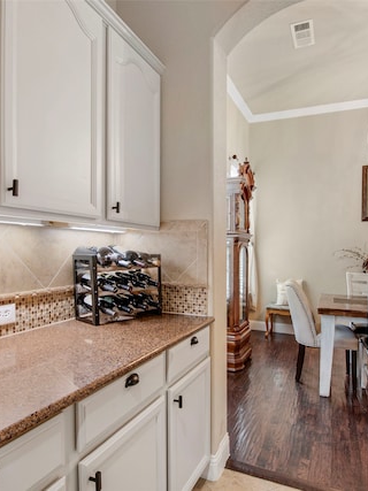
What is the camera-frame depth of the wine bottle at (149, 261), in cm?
179.3
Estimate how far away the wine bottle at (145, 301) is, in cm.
181.9
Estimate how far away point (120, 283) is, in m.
1.693
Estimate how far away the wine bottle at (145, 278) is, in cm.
180.0
